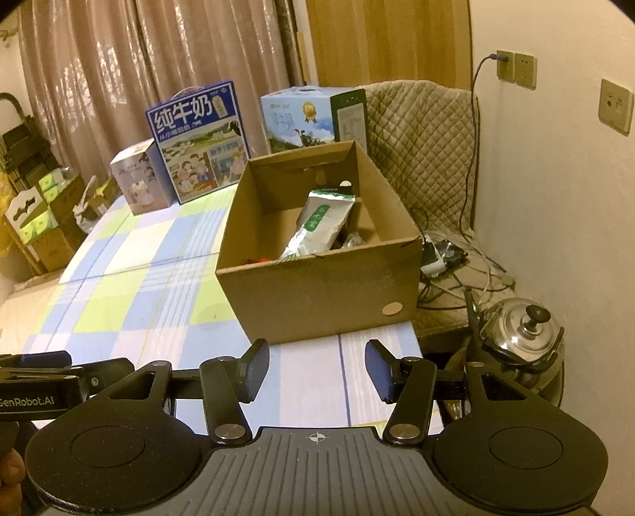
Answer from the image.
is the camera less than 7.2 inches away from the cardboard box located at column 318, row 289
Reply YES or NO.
NO
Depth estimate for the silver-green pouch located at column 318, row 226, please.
44.4 centimetres
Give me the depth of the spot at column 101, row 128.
137.5 centimetres
